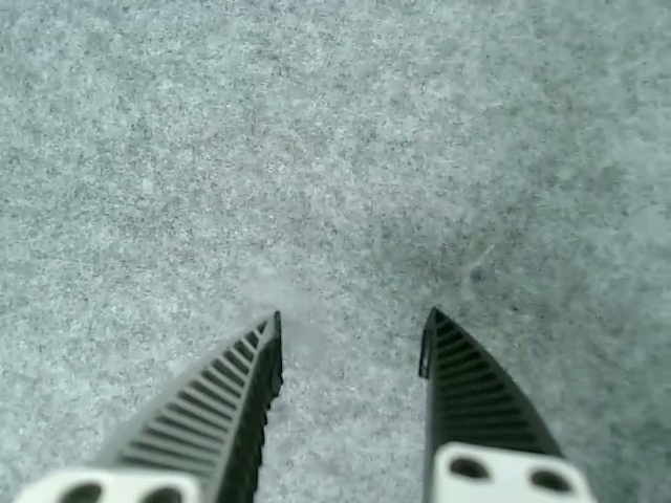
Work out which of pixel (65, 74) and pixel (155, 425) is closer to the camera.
pixel (155, 425)
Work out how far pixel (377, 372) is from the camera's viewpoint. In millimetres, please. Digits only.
189
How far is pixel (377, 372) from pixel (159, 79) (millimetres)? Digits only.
149
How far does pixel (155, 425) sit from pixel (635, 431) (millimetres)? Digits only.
195
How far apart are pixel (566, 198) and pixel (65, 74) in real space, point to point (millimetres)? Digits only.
210
